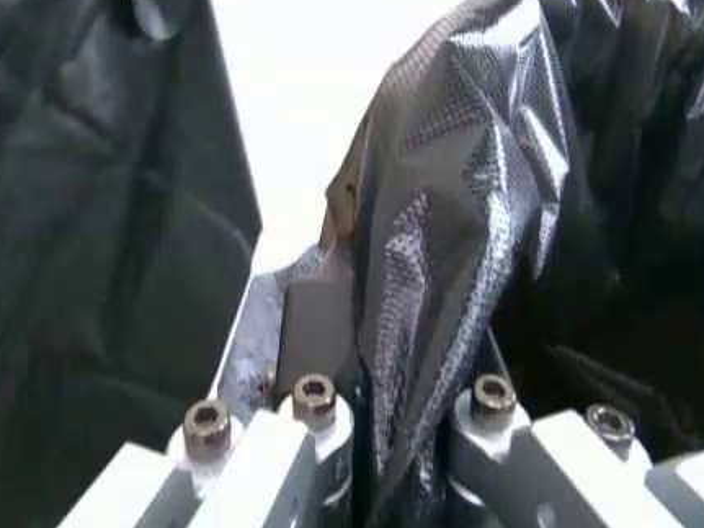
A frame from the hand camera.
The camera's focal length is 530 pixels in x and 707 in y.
What's nearer the camera in this picture, the spot at pixel <62, 223> or the spot at pixel <191, 219>? Answer in a sentence.
That's the spot at pixel <62, 223>.

Relative to the camera, is the spot at pixel <319, 116> farther off than the spot at pixel <66, 111>? Yes or no?
Yes.

Based on this photo, what's the distance between the spot at pixel <319, 116> and the spot at pixel <113, 265>? A rough figure will do. Tell me briefly.
Approximately 11 inches.

From the spot at pixel <66, 111>, how far is the spot at pixel <191, 219>? A rough figure will do. Answer in a sentence.
That's roughly 5 inches.

Distance of the spot at pixel <211, 154> from the lens? A rough figure will do. Tell me briefly.
16 inches, roughly.

I want the one farther from the camera, the spot at pixel <213, 295> or the spot at pixel <113, 265>. Tell me briefly.
The spot at pixel <213, 295>, I'd say.

